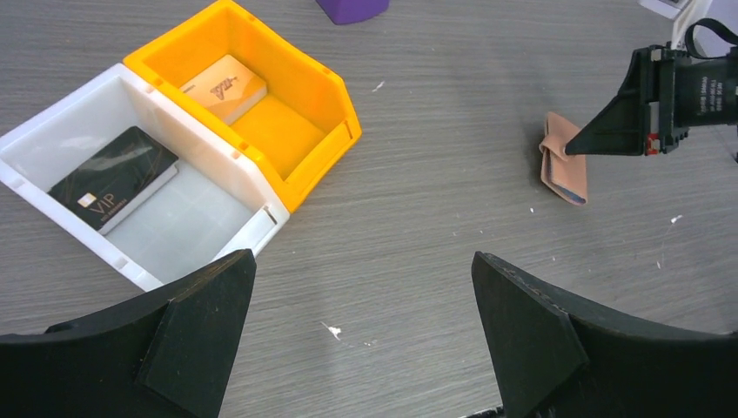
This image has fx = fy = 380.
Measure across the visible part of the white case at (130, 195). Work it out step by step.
True span ≈ 12.1 cm
Edges: (90, 248), (191, 117)
Span in the image = sqrt((191 - 90)^2 + (248 - 117)^2) = 165 px
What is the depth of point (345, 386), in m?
0.330
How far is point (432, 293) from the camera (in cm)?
38.1
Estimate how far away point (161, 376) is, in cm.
8.2
